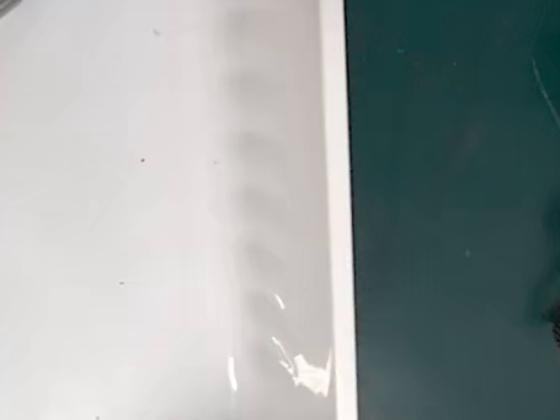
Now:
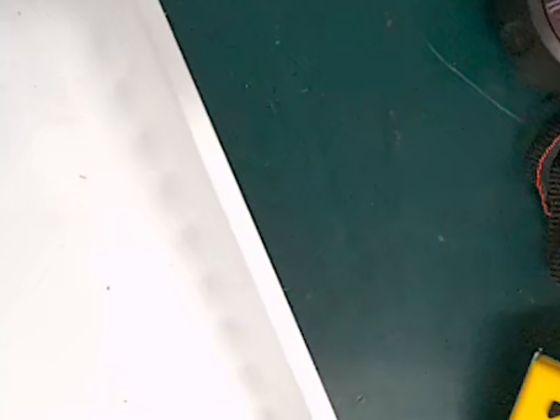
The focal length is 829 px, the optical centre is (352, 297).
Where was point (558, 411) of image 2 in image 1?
moved
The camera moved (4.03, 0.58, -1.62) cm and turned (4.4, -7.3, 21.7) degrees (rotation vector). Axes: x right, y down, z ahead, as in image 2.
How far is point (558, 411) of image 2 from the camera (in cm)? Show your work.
Same point in image 1: it moved, so can't triangulate
Estimated depth ≈ 27.4 cm
